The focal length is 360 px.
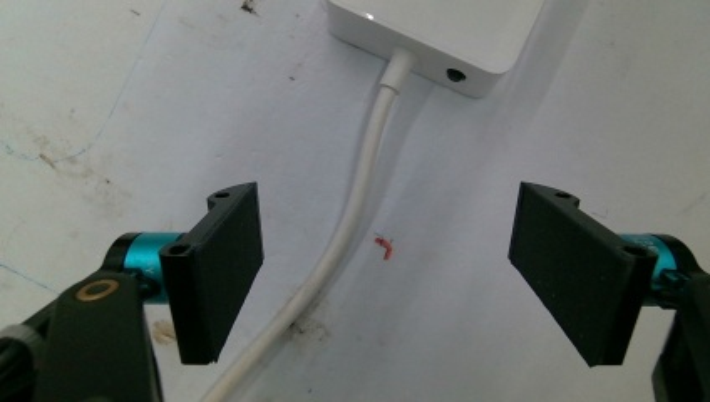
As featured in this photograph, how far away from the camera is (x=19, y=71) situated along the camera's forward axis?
184 millimetres

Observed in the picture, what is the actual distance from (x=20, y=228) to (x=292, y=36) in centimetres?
16.6

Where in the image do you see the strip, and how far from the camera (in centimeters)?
(444,34), 14.8 centimeters

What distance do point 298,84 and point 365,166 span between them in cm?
5.4

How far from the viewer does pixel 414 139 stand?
0.574 ft

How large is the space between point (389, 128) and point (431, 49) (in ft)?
0.13

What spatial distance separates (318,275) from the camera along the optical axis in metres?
0.17

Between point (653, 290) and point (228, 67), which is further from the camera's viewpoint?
point (228, 67)

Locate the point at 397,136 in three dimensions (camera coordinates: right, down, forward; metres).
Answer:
(0.020, -0.031, 0.175)

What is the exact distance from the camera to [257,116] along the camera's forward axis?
178 mm

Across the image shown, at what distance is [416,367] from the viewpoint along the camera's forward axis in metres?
0.17

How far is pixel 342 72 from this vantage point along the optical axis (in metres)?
0.18

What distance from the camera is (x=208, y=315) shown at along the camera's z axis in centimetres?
7.4

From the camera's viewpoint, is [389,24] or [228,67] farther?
[228,67]

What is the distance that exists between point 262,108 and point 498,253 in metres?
0.13

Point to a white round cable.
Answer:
(352, 226)

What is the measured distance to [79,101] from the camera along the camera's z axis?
0.597ft

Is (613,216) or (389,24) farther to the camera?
(613,216)

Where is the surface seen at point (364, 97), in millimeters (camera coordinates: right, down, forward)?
(4, -50, 177)
